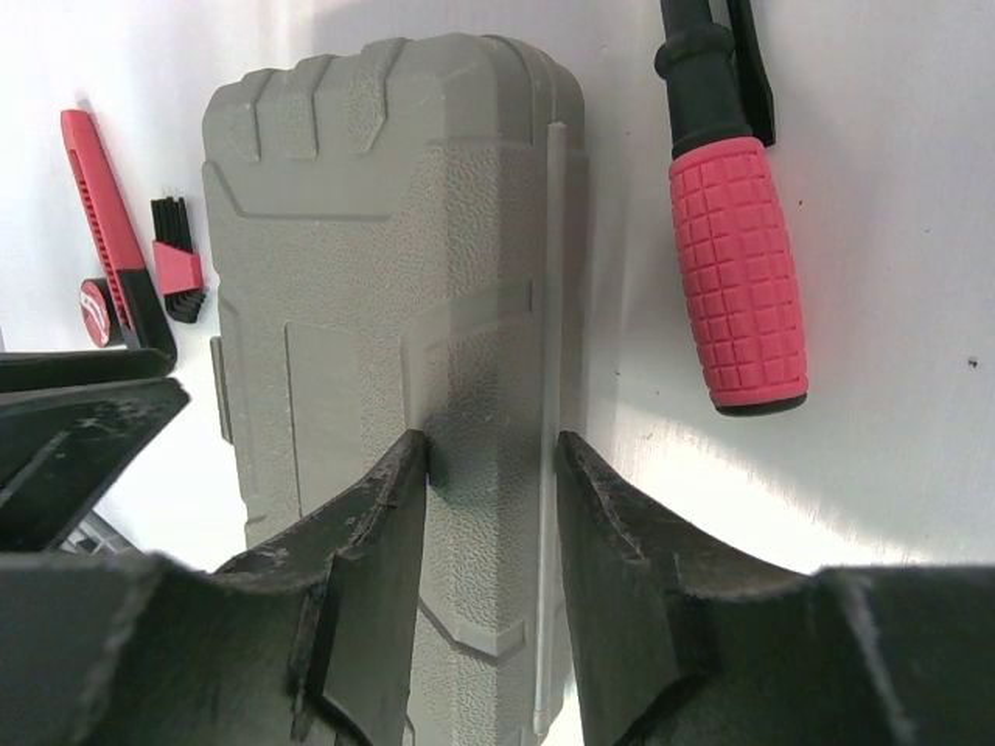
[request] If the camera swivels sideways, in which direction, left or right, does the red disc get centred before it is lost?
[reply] left
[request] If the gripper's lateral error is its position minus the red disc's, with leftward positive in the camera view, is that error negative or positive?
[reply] negative
